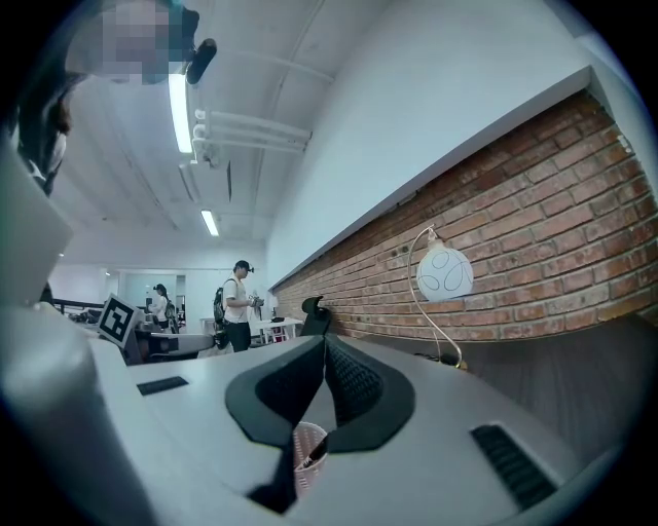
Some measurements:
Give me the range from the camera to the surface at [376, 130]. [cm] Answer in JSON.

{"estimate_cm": 69.1}

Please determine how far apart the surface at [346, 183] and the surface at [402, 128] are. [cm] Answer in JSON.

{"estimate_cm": 46.9}

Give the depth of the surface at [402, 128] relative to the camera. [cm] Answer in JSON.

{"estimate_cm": 55.1}

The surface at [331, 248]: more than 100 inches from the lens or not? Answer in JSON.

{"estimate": false}

